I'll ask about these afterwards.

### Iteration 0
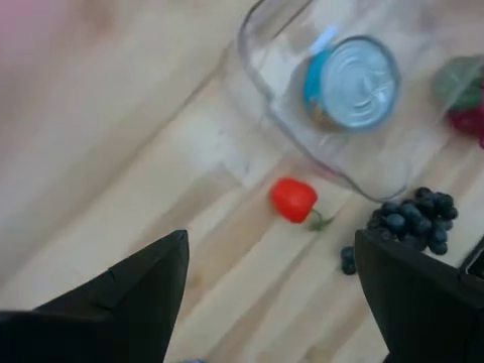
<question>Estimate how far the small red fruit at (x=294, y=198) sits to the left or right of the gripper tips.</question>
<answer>Right by 1.4 inches.</answer>

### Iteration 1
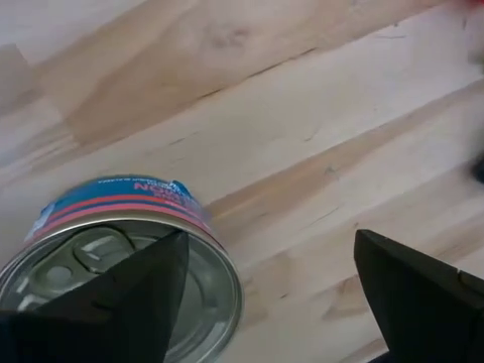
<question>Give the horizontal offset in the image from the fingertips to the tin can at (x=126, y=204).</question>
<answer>Left by 1.9 inches.</answer>

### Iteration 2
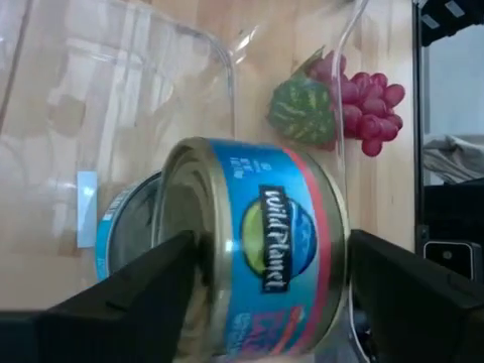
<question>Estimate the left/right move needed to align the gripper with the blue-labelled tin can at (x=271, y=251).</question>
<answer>Left by 0.1 inches.</answer>
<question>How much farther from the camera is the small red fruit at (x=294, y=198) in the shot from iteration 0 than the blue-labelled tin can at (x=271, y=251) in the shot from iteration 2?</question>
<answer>8.3 inches.</answer>
